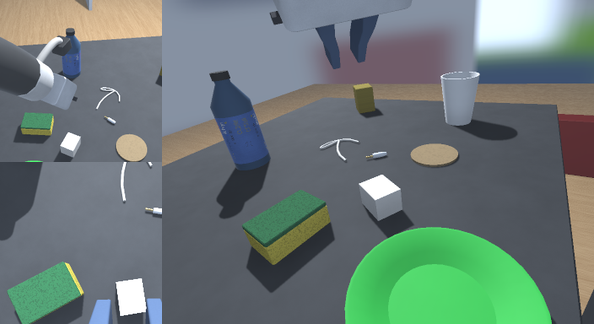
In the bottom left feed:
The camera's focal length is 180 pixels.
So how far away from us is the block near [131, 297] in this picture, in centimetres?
About 25.2 cm.
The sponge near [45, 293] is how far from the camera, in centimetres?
About 27.6 cm.
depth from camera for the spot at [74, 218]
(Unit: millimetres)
About 327 mm.
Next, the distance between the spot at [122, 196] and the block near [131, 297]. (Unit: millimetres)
About 172 mm.
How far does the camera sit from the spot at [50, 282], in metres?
About 0.278 m.
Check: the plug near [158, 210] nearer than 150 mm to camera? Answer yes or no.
No.
